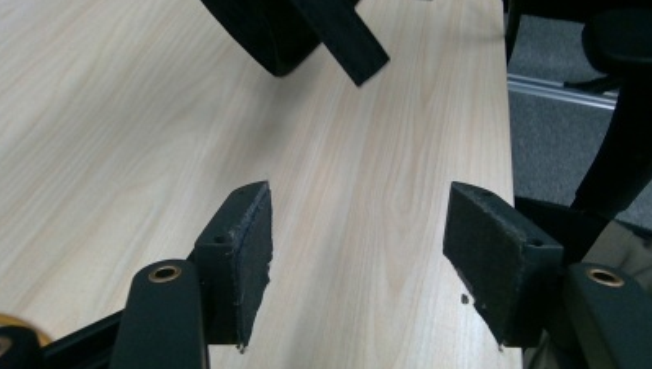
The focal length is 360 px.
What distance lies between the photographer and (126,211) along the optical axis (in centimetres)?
22.8

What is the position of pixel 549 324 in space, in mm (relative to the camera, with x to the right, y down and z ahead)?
(45, 28, 71)

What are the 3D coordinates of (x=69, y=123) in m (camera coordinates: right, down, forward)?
(-0.195, -0.047, 0.270)

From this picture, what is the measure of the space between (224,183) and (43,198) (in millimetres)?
118

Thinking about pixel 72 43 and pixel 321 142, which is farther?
pixel 72 43

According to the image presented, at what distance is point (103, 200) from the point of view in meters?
0.233

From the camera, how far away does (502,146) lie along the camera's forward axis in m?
0.265

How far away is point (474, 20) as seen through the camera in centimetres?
35.8

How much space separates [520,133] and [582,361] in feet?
4.235

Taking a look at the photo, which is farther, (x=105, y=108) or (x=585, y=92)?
(x=585, y=92)

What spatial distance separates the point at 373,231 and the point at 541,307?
15.3cm

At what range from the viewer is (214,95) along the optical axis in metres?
0.289

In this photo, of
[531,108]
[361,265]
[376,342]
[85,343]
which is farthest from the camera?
[531,108]

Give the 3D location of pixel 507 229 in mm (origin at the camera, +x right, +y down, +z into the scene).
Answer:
(38, 10, 74)

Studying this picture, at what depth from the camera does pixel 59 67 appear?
306 mm

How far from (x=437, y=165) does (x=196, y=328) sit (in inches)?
8.84

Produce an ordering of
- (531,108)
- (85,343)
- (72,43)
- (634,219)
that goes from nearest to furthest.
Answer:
(85,343), (72,43), (634,219), (531,108)

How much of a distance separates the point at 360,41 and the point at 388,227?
0.120 metres

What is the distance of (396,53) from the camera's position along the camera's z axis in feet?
1.067

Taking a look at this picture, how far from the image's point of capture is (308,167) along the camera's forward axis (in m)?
0.250

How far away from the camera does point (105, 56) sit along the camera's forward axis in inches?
12.41

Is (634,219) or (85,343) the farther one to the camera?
(634,219)

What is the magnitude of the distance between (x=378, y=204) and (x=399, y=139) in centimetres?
6.1
